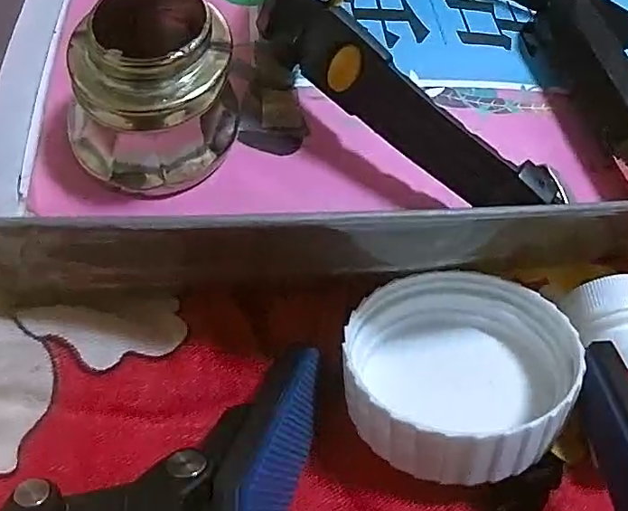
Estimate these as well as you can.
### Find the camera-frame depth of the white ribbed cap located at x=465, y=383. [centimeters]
11.2 cm.

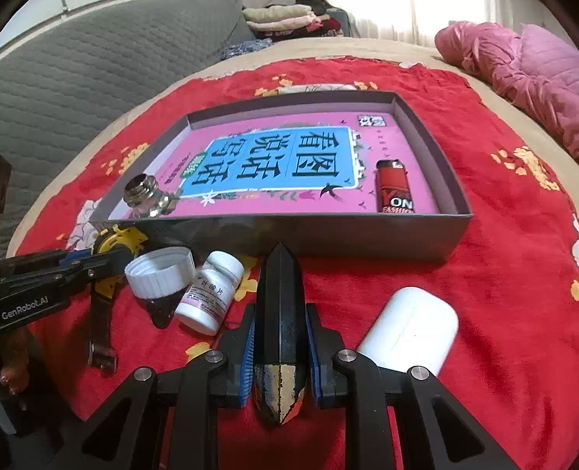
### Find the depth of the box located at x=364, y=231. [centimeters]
12.1 cm.

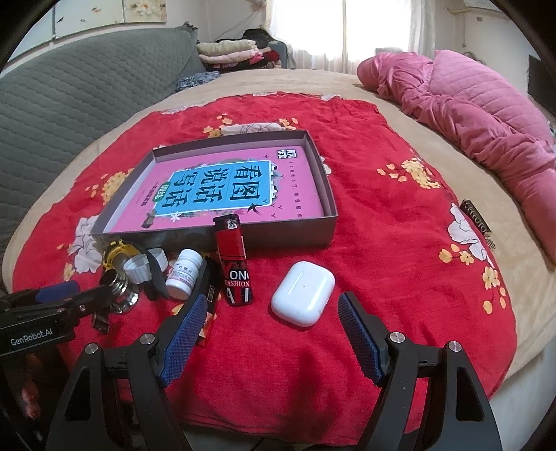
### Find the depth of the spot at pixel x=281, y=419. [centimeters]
11.4 cm.

